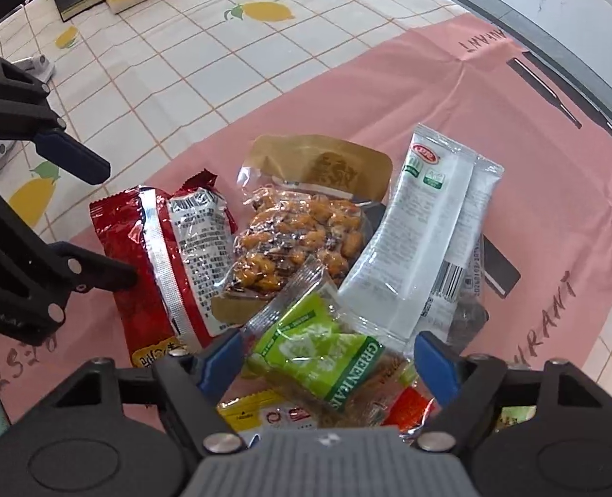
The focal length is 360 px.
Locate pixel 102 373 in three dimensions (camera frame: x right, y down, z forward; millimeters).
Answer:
(-54, 33, 81)

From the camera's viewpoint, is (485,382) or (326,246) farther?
(326,246)

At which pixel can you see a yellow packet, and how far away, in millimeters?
[248, 415], 171 millimeters

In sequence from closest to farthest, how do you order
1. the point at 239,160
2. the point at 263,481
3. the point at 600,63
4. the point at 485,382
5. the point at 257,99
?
the point at 263,481, the point at 485,382, the point at 239,160, the point at 257,99, the point at 600,63

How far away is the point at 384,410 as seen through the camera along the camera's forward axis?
5.97 inches

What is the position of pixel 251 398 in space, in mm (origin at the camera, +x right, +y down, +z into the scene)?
(-29, 77, 176)

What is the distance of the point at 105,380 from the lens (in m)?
0.078

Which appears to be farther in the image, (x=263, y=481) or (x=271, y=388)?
(x=271, y=388)

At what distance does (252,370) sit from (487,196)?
0.550 feet

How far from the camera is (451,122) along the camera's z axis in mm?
258

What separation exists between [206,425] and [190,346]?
11.5cm

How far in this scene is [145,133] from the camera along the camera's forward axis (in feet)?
0.787

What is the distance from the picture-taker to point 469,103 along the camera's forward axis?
267mm

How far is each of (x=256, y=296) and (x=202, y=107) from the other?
0.515 ft

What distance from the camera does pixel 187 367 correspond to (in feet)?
0.317

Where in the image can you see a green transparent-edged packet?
(326, 357)

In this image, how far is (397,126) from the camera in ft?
0.826

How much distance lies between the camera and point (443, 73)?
278 millimetres

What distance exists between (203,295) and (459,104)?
9.65 inches
